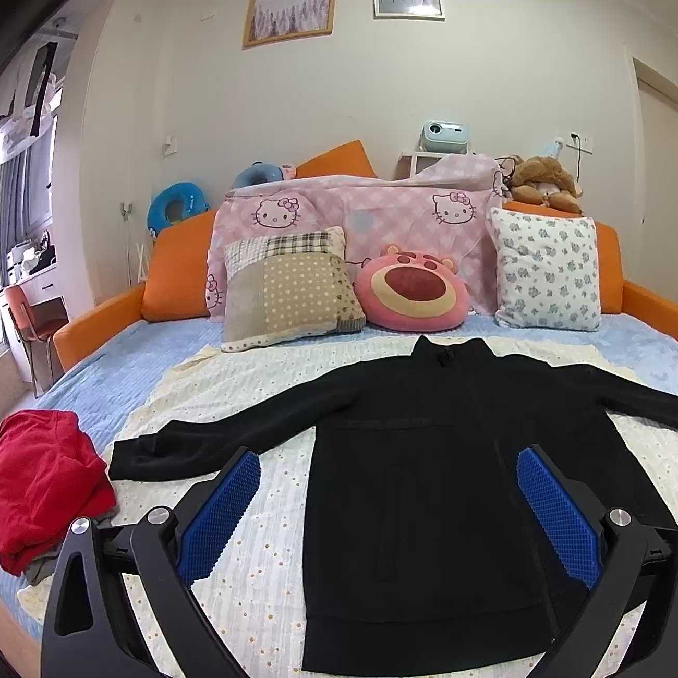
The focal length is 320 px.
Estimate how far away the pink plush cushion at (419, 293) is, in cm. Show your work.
True span ~ 34.6 cm
Edges: (357, 279), (469, 305)
Span in the image = sqrt((469 - 357)**2 + (305 - 279)**2) = 115 px
Distance from the camera = focal length * true span / span in the image = 320 * 34.6 / 115 = 96.3 cm
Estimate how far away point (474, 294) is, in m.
1.110
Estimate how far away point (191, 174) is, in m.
1.135
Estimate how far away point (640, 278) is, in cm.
142.6
